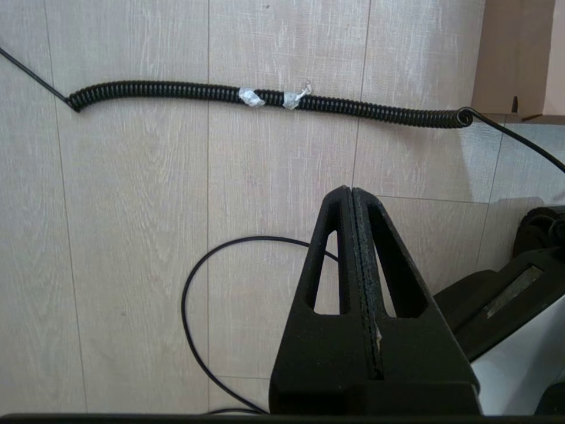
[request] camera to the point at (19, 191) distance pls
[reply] Close to 584 mm.
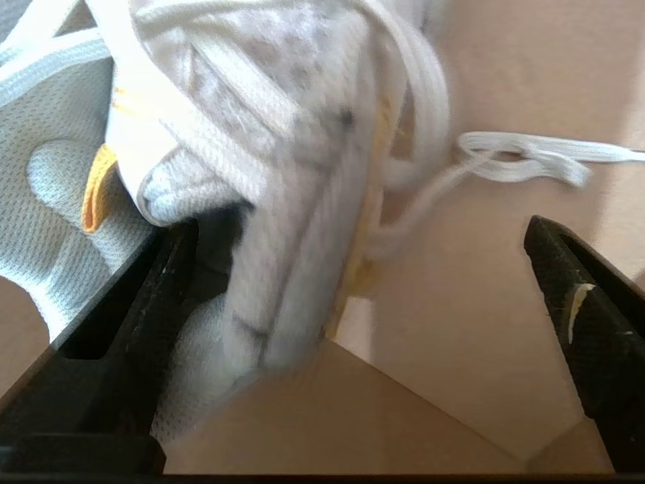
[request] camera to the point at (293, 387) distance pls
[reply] Close to 175 mm.
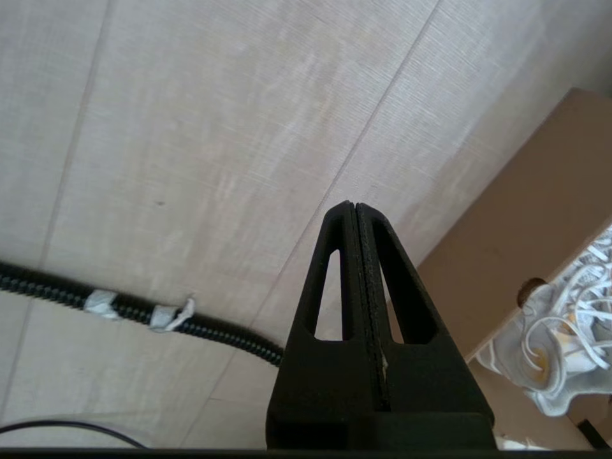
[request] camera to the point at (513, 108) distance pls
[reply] Close to 365 mm.
